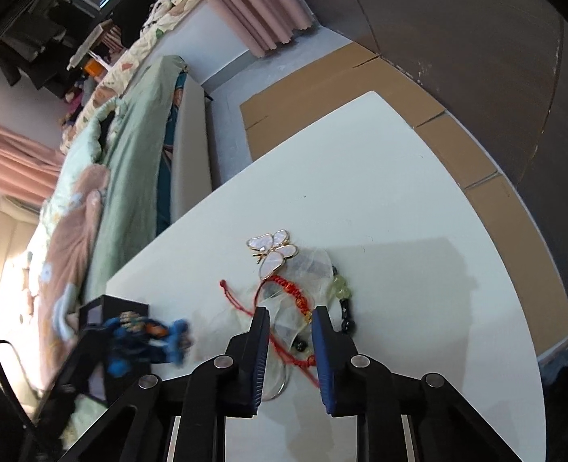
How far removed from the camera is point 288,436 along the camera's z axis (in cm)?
12.0

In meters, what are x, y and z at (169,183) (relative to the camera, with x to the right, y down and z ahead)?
(-0.320, -0.136, 0.639)

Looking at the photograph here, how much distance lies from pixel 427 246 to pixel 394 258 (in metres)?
0.020

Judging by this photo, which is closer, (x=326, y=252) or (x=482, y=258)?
(x=482, y=258)

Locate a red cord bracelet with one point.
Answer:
(292, 292)

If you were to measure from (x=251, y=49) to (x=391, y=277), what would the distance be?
4.857 ft

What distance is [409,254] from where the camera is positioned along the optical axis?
12.5 centimetres

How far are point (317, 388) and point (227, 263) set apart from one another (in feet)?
0.381

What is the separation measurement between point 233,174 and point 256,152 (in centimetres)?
12.5

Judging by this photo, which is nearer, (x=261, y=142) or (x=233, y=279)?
(x=233, y=279)

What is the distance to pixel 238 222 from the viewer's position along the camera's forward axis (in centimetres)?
20.3

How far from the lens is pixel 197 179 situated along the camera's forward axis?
29.62 inches

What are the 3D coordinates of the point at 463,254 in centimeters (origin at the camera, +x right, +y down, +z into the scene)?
(9.6, 1.0, 10.8)

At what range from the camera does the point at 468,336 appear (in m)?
0.092

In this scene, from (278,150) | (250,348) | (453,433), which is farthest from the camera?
(278,150)

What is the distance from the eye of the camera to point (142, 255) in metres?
0.276

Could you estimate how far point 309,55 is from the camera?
40.91 inches

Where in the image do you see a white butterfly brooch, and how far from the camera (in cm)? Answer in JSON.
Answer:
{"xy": [272, 252], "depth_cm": 16.5}

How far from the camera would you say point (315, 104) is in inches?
34.00
